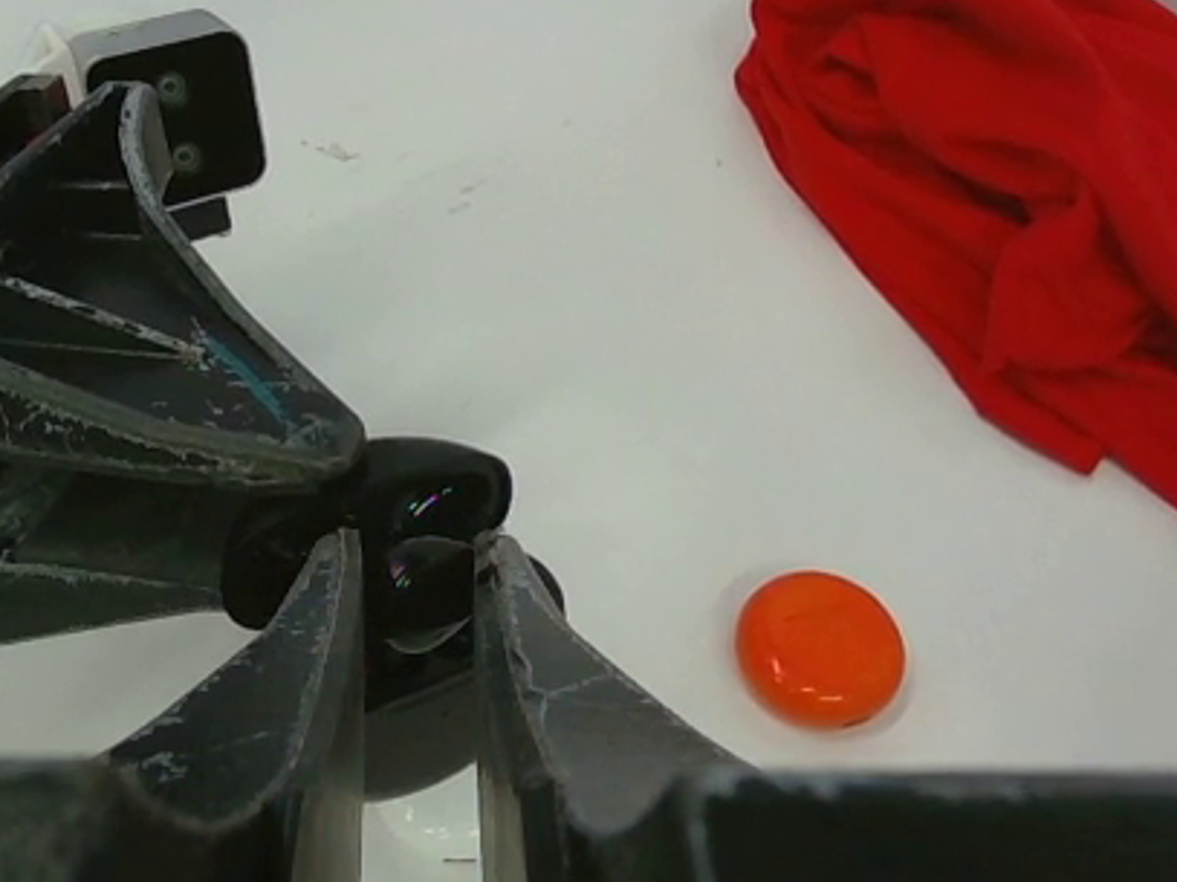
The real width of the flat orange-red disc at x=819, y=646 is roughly 1.9 inches.
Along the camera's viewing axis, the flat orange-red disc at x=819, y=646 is 13.0 inches out.
